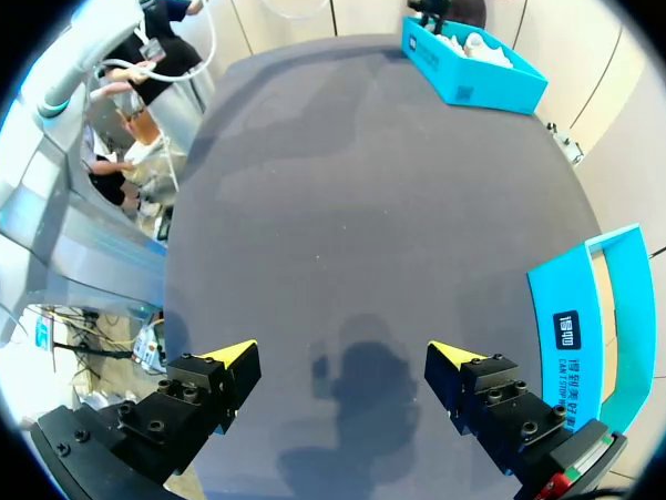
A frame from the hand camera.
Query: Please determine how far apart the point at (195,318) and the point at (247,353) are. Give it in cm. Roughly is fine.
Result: around 32 centimetres
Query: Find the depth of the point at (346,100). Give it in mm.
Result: around 458 millimetres
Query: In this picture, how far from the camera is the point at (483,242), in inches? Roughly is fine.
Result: around 12 inches
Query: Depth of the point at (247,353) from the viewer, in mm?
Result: around 94 millimetres
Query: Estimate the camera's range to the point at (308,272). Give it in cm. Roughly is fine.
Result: around 34 centimetres
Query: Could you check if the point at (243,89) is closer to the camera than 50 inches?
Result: yes
